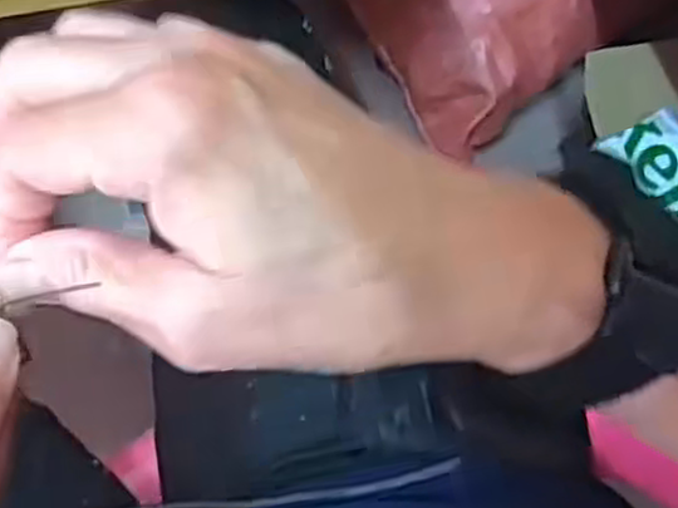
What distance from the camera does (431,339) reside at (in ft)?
0.65

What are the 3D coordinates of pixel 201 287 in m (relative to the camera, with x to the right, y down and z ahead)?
(-0.029, 0.007, 0.183)

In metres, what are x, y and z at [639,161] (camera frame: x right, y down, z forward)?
(0.231, -0.074, 0.708)

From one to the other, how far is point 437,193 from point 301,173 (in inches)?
1.23

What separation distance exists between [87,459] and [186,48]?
0.33 meters

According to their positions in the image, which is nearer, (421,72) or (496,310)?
(496,310)

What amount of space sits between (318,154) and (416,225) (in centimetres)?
2.5

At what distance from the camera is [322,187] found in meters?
0.18

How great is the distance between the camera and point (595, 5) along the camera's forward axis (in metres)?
0.90

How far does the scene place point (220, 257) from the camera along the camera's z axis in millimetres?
181

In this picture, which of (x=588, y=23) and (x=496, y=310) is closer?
(x=496, y=310)

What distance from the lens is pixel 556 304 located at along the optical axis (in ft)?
0.65

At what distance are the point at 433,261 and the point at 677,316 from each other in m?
0.06

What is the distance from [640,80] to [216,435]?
47.5 centimetres

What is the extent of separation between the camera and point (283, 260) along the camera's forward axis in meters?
0.18

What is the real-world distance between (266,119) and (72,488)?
0.31m

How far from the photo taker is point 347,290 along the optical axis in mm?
185

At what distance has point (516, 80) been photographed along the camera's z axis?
87.5 cm

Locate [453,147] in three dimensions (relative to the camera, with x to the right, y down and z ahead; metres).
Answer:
(0.117, -0.112, 0.921)

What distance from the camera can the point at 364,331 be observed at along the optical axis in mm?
191
